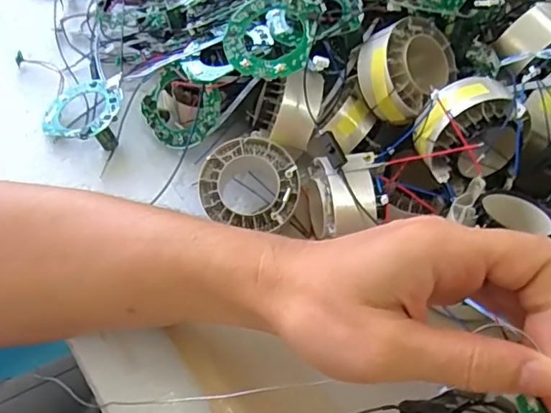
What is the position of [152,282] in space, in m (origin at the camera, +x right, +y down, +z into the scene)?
(-0.061, 0.038, 0.258)

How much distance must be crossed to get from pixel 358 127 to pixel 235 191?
0.332 ft

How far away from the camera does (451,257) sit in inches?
7.97

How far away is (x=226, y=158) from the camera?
34.5cm

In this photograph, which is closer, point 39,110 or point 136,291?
point 136,291

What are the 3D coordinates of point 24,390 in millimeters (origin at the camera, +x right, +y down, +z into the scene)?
(-223, 163, 456)

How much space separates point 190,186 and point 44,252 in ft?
0.474

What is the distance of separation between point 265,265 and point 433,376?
86mm

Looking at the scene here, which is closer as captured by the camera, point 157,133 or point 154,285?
point 154,285

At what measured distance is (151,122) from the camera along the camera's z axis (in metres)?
0.407

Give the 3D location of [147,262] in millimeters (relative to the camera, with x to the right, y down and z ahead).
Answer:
(-63, 28, 256)

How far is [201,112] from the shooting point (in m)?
0.390

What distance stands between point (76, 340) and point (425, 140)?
25.0cm

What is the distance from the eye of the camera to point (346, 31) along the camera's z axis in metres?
0.346

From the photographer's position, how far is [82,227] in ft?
0.875

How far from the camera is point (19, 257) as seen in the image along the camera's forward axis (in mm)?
263

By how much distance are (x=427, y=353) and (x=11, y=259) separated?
20.5 cm

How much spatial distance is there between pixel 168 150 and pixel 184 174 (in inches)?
0.94

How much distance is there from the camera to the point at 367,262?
21.0 cm

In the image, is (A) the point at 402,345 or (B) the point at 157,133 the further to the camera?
(B) the point at 157,133

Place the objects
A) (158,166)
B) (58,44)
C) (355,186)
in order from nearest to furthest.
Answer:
1. (355,186)
2. (158,166)
3. (58,44)

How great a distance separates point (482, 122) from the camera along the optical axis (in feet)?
1.037

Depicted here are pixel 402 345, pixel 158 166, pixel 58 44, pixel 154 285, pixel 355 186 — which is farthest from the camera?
pixel 58 44
